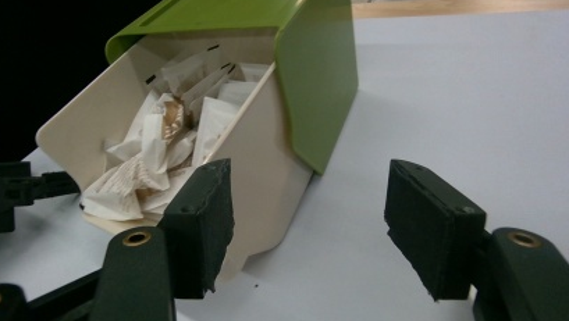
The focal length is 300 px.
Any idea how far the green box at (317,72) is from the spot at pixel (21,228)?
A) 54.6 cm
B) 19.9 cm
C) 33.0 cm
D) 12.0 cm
C
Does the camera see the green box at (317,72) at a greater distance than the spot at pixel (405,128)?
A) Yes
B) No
B
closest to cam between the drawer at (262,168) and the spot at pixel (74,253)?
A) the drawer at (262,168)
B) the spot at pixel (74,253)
A
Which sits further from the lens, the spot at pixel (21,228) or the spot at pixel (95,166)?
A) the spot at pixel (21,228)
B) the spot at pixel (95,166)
A
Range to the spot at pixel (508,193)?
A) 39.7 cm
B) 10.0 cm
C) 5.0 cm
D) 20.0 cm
D
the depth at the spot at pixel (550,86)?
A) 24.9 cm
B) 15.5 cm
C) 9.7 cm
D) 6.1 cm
A
